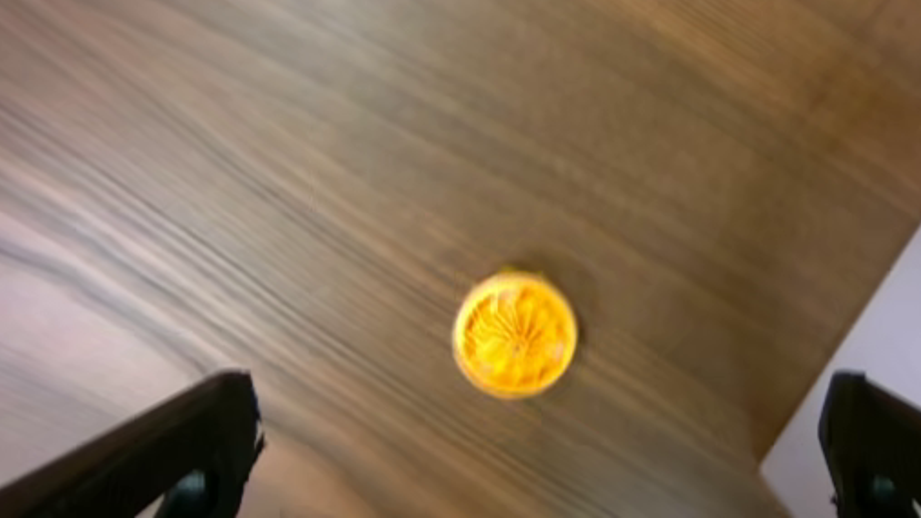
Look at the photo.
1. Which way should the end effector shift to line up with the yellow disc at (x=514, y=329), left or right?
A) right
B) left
B
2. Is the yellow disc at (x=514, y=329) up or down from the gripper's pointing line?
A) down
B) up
A
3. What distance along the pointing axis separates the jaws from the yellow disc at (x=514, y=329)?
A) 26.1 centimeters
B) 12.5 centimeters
B
